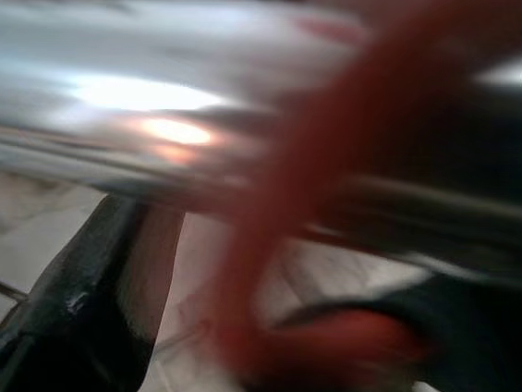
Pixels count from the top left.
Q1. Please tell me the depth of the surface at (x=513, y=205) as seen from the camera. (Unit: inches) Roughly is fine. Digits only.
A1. 2

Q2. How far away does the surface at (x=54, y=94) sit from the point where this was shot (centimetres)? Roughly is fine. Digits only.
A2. 7

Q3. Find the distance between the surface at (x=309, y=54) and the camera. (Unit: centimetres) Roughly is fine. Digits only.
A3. 6

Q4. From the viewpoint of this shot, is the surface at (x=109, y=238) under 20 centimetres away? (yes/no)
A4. Yes

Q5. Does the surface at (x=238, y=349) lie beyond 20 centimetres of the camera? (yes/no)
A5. No

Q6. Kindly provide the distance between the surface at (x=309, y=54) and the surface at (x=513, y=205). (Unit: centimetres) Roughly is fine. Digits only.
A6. 4

